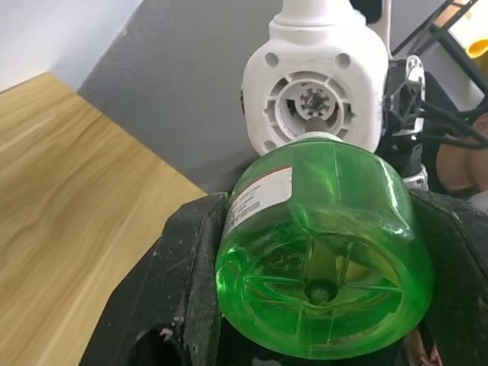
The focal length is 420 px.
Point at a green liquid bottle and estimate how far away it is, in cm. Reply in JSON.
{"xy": [325, 273], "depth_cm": 8.0}
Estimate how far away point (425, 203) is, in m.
0.085
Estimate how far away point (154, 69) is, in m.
0.753
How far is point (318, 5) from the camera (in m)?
0.150
